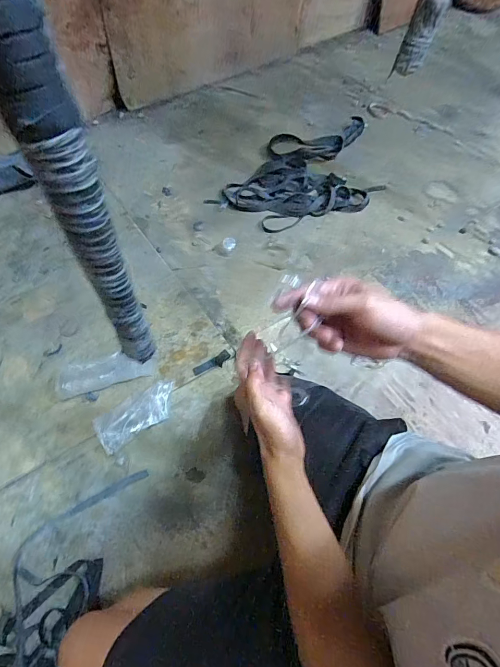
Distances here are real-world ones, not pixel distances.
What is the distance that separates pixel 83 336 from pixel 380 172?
1.178 metres

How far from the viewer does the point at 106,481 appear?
0.727m

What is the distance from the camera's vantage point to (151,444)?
777 mm

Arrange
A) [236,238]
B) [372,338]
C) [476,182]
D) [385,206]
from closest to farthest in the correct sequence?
[372,338] < [236,238] < [385,206] < [476,182]

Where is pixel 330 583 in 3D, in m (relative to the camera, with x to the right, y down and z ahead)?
(0.075, 0.237, 0.336)

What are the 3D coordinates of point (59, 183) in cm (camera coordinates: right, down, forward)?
(-15.3, -11.7, 28.5)

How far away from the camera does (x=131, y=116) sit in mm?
1482

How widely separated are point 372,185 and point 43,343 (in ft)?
3.917

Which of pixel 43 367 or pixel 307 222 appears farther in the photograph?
pixel 307 222

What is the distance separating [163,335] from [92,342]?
0.185 metres

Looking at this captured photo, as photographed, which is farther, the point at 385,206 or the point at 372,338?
the point at 385,206

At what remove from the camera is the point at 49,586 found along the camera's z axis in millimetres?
613

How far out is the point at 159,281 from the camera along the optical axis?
105.5cm

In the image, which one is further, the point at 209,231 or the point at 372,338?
the point at 209,231

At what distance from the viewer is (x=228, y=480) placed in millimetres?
753

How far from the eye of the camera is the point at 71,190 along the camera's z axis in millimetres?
293

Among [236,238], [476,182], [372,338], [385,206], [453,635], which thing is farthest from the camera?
[476,182]

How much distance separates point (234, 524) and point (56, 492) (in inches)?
14.99

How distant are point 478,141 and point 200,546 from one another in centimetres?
178.5

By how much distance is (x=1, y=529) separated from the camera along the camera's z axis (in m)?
0.663

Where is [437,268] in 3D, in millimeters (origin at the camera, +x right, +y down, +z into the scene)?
(540, -184, 1154)

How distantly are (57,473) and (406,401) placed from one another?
0.817 metres

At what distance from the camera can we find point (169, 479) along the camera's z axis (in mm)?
746
